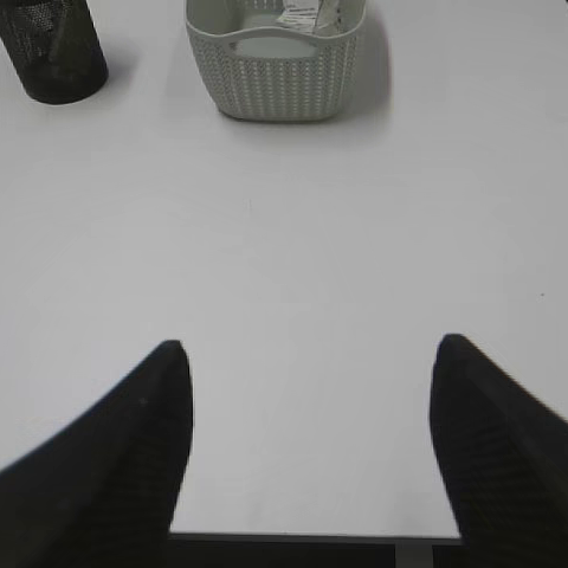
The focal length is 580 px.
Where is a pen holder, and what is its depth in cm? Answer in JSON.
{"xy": [49, 36], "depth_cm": 48.9}
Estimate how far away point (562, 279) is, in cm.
40.7
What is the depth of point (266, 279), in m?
0.408
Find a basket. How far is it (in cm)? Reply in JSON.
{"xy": [266, 71], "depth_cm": 46.2}
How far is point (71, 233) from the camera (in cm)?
43.6
